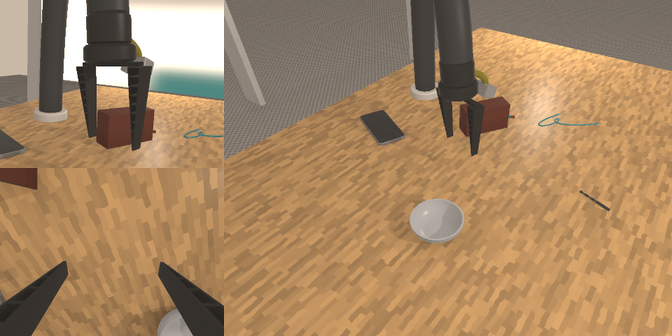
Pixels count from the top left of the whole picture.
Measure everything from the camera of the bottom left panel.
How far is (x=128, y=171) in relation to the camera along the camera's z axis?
0.132 m

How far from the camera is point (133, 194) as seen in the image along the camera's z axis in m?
0.141

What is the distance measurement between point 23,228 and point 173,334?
0.305 m

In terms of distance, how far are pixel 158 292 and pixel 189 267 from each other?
6.2 cm

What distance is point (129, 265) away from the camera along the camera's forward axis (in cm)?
17.3

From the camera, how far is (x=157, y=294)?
0.195m

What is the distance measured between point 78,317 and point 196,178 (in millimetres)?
263

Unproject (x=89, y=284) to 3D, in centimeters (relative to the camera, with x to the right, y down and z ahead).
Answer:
(-3.5, 5.1, 17.9)

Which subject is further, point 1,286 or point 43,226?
point 1,286

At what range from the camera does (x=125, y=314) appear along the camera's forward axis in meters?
0.205

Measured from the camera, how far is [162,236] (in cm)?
16.2

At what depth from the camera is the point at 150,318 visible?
21.3 cm

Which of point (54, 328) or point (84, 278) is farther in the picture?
point (54, 328)

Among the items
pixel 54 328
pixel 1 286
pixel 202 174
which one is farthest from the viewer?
pixel 54 328

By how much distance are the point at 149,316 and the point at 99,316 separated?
0.300 feet

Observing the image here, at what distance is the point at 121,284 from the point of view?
0.184 meters

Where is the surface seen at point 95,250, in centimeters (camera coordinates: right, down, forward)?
(-2.2, -0.3, 16.1)

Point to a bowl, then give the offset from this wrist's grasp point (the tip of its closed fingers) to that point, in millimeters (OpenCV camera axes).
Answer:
(174, 327), offset (117, 127, 110)
